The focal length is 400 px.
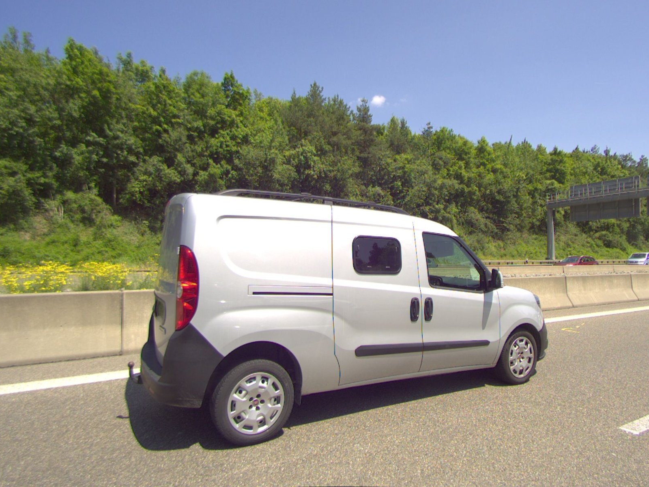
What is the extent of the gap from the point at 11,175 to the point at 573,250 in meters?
63.1

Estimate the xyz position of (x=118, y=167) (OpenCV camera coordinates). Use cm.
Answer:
(-1791, -638, 3575)

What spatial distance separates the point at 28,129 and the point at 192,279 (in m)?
33.8

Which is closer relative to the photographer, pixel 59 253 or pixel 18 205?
pixel 59 253

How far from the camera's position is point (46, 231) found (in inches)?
1150

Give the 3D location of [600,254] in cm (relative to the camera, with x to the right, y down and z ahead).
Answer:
(3993, 153, 5593)

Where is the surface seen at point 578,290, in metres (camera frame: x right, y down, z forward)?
(7.11, 1.27, 10.84)

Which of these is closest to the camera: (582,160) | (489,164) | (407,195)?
(407,195)

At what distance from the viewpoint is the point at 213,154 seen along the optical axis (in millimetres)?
36026

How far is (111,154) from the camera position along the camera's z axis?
106 ft

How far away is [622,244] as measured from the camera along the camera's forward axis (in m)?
61.5

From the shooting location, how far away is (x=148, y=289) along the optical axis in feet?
8.86

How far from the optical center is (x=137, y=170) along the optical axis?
3316cm

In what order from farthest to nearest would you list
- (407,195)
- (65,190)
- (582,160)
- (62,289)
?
1. (582,160)
2. (407,195)
3. (65,190)
4. (62,289)

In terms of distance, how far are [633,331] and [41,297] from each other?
9463 mm

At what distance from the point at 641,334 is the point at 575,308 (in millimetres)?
2848

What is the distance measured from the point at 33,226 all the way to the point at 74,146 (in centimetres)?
687

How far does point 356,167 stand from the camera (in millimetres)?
42769

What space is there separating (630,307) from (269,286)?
1112 cm

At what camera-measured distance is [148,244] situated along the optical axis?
276 cm

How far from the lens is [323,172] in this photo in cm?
4341

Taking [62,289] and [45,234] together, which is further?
[45,234]

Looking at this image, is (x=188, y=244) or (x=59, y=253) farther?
(x=59, y=253)
